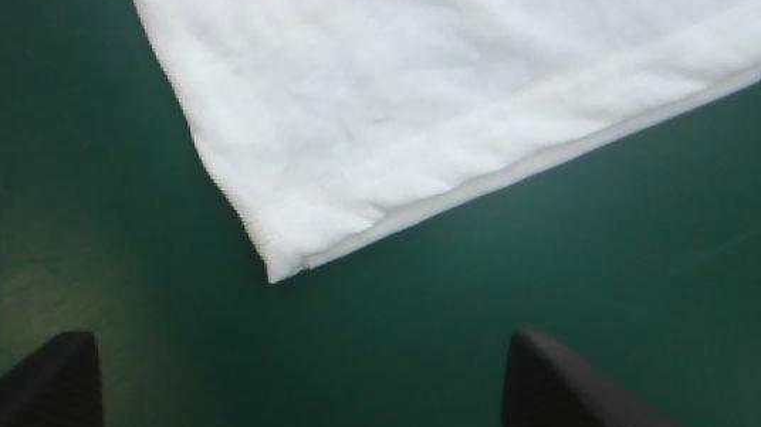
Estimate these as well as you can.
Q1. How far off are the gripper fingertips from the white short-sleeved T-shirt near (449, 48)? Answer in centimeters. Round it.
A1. 12 centimeters

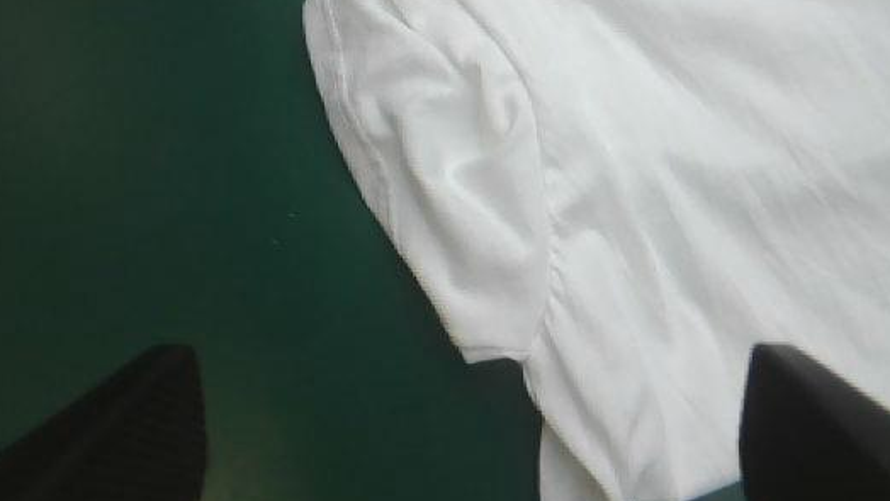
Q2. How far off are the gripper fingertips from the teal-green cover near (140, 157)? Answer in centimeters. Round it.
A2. 29 centimeters

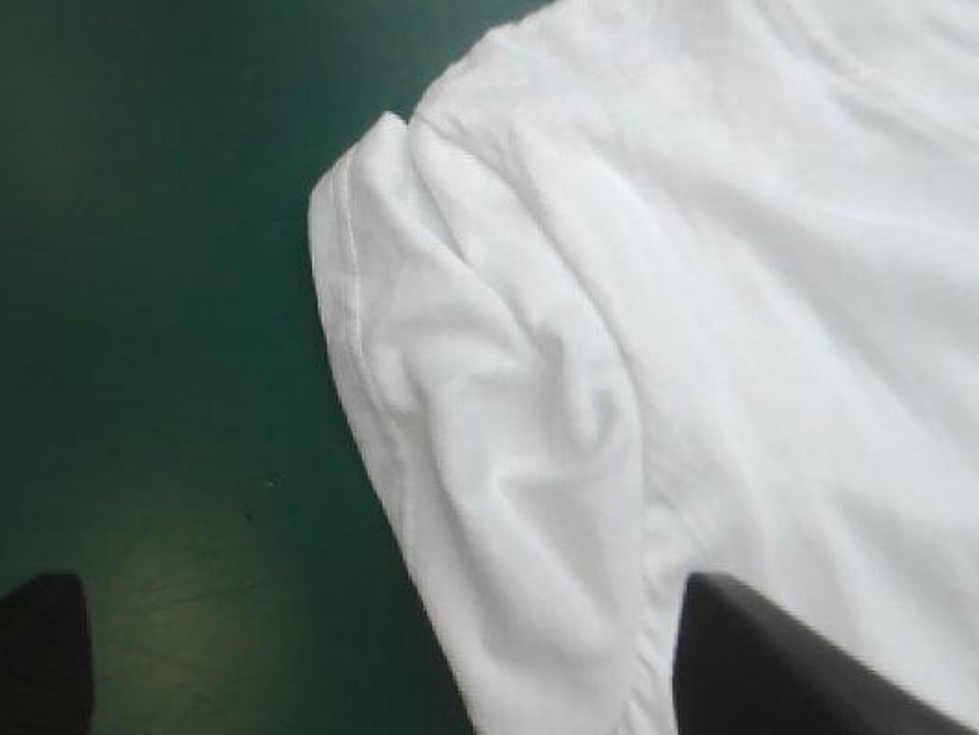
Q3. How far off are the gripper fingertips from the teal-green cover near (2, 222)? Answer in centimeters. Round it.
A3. 24 centimeters

